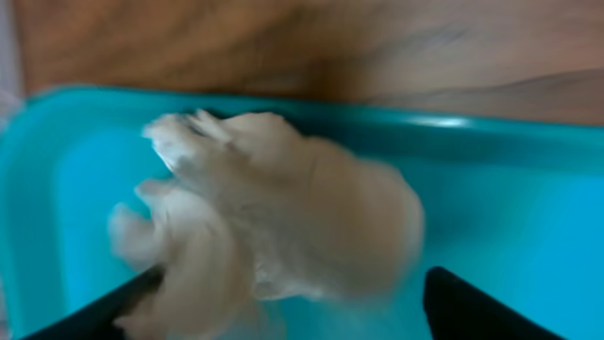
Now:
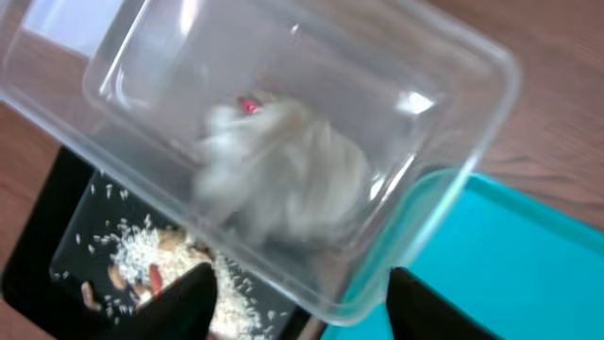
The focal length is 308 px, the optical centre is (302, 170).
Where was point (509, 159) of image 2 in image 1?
[174, 26]
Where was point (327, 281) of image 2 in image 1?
out of view
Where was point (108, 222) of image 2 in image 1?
out of view
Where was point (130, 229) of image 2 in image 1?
out of view
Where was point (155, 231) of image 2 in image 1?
out of view
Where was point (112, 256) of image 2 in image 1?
out of view
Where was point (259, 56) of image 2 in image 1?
out of view
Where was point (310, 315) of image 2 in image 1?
out of view
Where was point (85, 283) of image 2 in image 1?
out of view
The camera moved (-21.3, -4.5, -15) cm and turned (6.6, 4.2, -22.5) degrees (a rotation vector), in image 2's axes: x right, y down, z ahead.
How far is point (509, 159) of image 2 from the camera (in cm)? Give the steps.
Match in image 1: (174, 26)
Lens distortion: small
Corrected for the turn = (174, 26) rotated by (-6.6, -4.2, 22.5) degrees = (212, 23)
Disparity in x = 212 - 509 = -297 px
Pixels from centre = 212 - 302 = -90 px
Depth = (focal length · move right - pixels from centre · move ahead) / disparity = (308 · (-21.3) - (-90) · (-15)) / (-297) = (-6560.4 - 1350) / (-297) = -7910.4 / (-297) = 26.6 cm
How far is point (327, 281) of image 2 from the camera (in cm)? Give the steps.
Match in image 1: out of view, so can't triangulate
Estimated depth ≈ 29.0 cm
